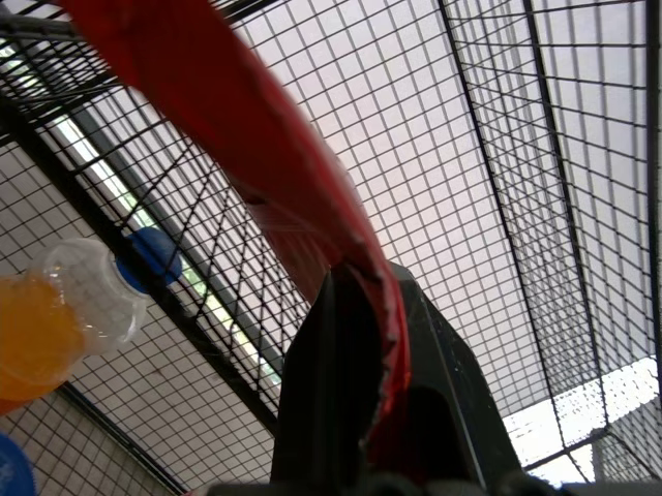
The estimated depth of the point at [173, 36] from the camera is 0.07 meters.
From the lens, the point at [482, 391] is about 0.07 meters away.
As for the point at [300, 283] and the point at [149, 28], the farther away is the point at [300, 283].
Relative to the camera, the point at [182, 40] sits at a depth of 0.07 meters.
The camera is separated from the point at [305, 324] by 0.08 meters.
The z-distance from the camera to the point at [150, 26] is 0.07 meters.
